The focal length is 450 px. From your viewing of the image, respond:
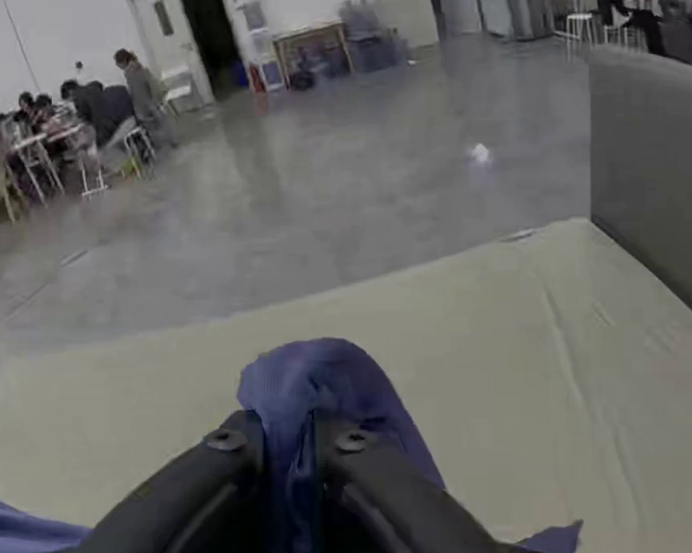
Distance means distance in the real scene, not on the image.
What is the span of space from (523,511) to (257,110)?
5.36 meters

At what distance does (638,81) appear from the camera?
81.9cm

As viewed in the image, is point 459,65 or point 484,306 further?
point 459,65

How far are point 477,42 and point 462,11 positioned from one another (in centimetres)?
84.1

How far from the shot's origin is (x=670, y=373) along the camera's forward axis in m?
0.77

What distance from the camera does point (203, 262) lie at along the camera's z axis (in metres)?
2.51

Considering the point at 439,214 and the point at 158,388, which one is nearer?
the point at 158,388

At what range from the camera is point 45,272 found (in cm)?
289.1

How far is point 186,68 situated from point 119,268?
4.37m

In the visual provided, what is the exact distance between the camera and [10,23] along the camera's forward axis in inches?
188.61

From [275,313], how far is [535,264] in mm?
710

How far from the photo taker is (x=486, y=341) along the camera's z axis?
989 millimetres

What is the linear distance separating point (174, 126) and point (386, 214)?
429.6 centimetres

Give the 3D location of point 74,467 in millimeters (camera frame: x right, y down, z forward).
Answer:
(-618, 474, 890)

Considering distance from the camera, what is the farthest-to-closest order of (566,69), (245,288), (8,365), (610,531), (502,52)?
1. (502,52)
2. (566,69)
3. (245,288)
4. (8,365)
5. (610,531)

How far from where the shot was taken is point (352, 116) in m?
4.22

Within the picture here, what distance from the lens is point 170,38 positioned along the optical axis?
5.53m

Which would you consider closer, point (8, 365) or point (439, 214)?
point (8, 365)

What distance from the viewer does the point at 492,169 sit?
2670 millimetres

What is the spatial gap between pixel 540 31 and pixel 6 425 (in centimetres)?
687.5

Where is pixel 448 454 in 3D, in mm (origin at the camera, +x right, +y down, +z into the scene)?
(193, 328, 794)

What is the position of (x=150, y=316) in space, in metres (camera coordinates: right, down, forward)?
(-0.980, 0.223, 2.160)

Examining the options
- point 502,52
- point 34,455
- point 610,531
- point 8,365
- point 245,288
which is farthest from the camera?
point 502,52
